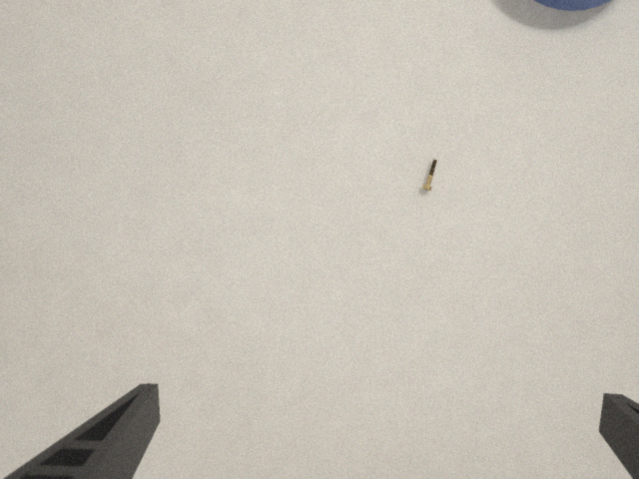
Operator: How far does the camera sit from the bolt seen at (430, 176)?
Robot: About 13.6 in.
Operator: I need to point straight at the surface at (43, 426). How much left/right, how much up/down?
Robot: About 7.6 in left and 5.4 in down.
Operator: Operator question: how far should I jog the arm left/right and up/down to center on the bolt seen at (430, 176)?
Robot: The move is 2.0 in right and 0.7 in up.
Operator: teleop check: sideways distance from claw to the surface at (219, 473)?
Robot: 3.2 in left to line up with the surface at (219, 473).
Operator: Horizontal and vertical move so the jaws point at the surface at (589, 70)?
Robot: Slide 5.8 in right and 3.2 in up.
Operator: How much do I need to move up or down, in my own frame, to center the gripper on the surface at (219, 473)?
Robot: Go 6.5 in down.
